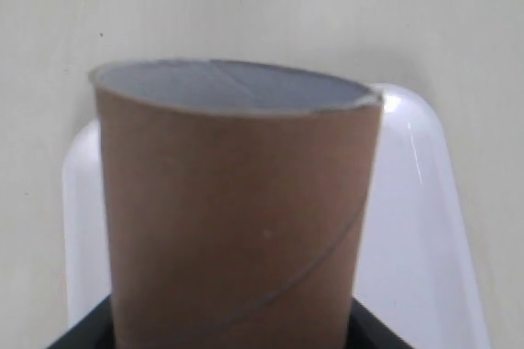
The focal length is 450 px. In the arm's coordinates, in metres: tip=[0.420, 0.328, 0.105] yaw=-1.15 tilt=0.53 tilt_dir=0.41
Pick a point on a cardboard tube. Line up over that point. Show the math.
Cardboard tube: pixel (238, 162)
Going straight down, the gripper lands at: (232, 321)
Gap right in the picture ≈ -0.002 m
Gap up in the picture ≈ 0.028 m
Picture right, in the arm's axes = (cos(yaw), sin(yaw)) = (cos(-1.15), sin(-1.15)) = (0.408, -0.913)
Picture up, in the arm's axes = (-sin(yaw), cos(yaw)) = (0.913, 0.408)
Move = gap right · picture right + gap up · picture up = -0.002 · (0.408, -0.913) + 0.028 · (0.913, 0.408) = (0.025, 0.013) m
New position = tip + move = (0.420, 0.328) + (0.025, 0.013) = (0.445, 0.341) m
Distance to move = √(0.025² + 0.013²) = 0.028 m
Lined up to begin with (within 0.02 m)? 0.028 ≥ 0.02, so no
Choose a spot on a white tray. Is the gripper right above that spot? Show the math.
White tray: pixel (415, 278)
Going straight down, the gripper lands at: (232, 321)
Gap right in the picture ≈ 0.094 m
Gap up in the picture ≈ 0.014 m
Picture right, in the arm's axes = (cos(yaw), sin(yaw)) = (cos(-1.15), sin(-1.15)) = (0.408, -0.913)
Picture up, in the arm's axes = (-sin(yaw), cos(yaw)) = (0.913, 0.408)
Move = gap right · picture right + gap up · picture up = 0.094 · (0.408, -0.913) + 0.014 · (0.913, 0.408) = (0.051, -0.080) m
New position = tip + move = (0.420, 0.328) + (0.051, -0.080) = (0.471, 0.248) m
Distance to move = √(0.051² + (-0.080)²) = 0.095 m
Lined up (within 0.02 m)? 0.095 ≥ 0.02, so no
